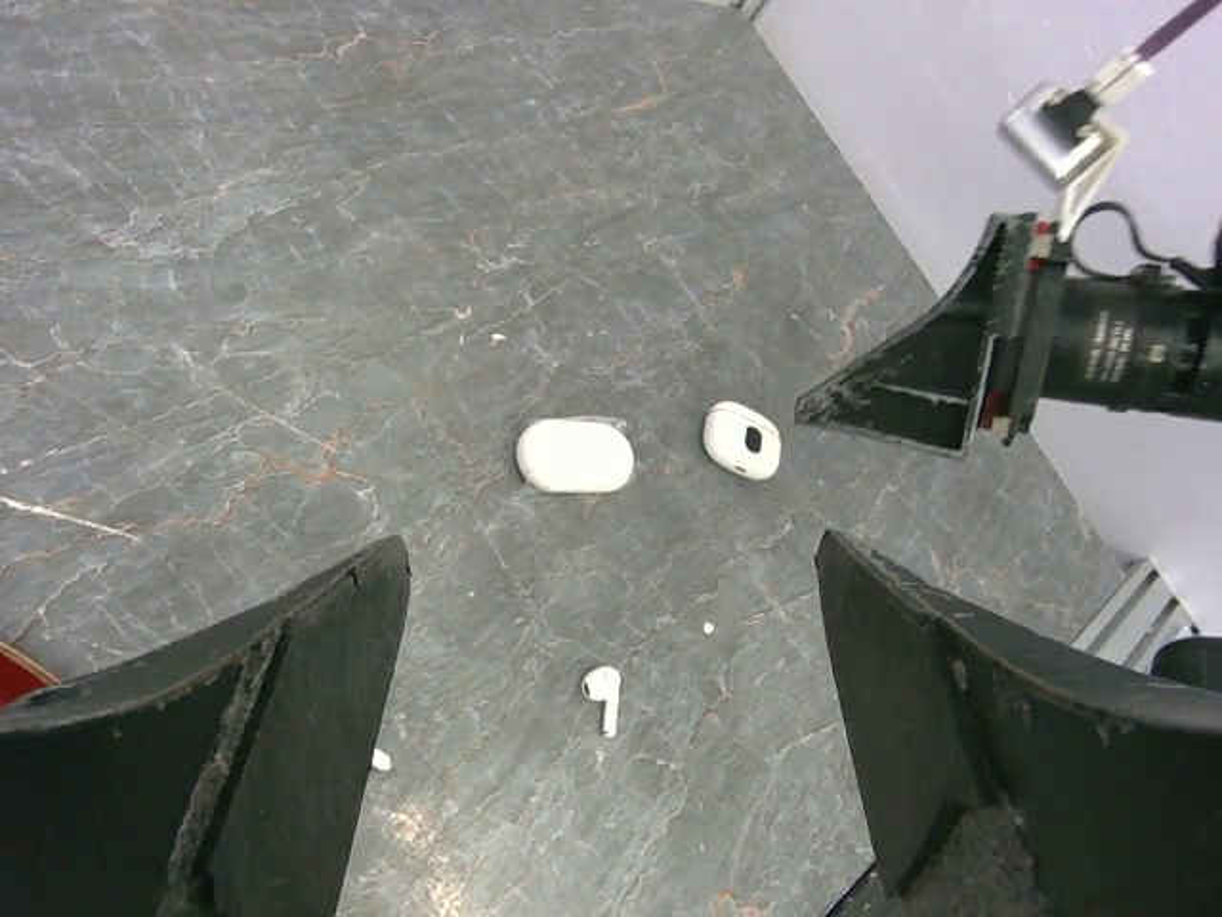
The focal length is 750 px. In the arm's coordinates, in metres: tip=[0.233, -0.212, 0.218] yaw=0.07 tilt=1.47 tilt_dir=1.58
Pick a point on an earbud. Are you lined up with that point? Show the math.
Earbud: pixel (600, 686)
Going straight down, the gripper lands at: (374, 754)
Error right in the picture: about 0.098 m
Error up in the picture: about 0.038 m
Picture right, in the arm's axes = (cos(yaw), sin(yaw)) = (cos(0.07), sin(0.07)) = (0.998, 0.070)
Picture up, in the arm's axes = (-sin(yaw), cos(yaw)) = (-0.070, 0.998)
Move = error right * picture right + error up * picture up = 0.098 * (0.998, 0.070) + 0.038 * (-0.070, 0.998) = (0.095, 0.045) m
New position = tip + move = (0.233, -0.212) + (0.095, 0.045) = (0.328, -0.167) m
Distance to move = sqrt(0.095^2 + 0.045^2) = 0.105 m
Lined up (within 0.02 m)? 0.105 >= 0.02, so no
